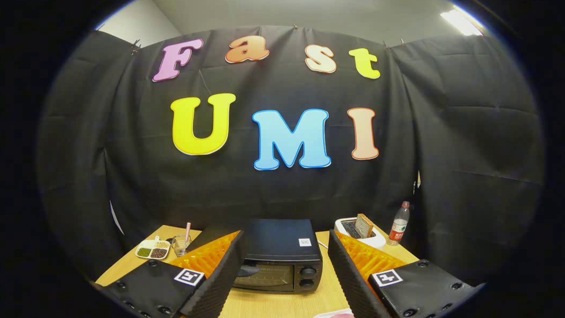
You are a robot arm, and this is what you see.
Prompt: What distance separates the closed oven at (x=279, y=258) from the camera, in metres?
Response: 0.315 m.

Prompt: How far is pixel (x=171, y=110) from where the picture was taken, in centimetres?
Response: 63.5 cm.

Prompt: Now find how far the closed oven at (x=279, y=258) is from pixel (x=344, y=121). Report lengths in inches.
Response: 27.0 in.

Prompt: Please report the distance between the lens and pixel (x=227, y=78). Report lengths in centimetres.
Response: 64.6 cm.

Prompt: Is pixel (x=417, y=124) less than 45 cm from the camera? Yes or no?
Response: No.

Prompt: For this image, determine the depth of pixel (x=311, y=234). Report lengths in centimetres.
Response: 43.7 cm.

